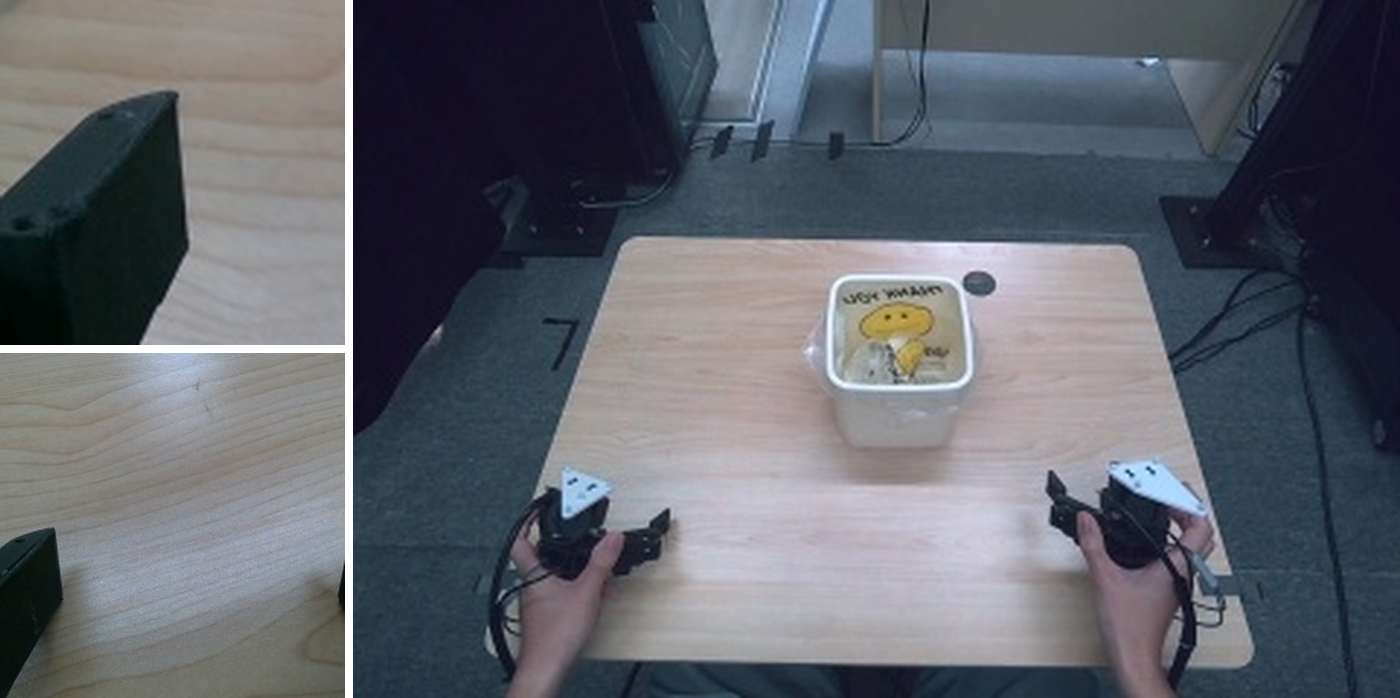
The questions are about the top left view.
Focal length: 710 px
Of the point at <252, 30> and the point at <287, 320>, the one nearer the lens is the point at <287, 320>.
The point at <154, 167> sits 9.0 cm from the camera.
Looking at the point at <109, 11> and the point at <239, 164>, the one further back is the point at <109, 11>.
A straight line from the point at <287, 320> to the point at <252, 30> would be 8.5 cm long.
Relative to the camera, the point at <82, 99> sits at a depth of 20.0 cm.
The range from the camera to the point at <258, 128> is 17.8 cm.
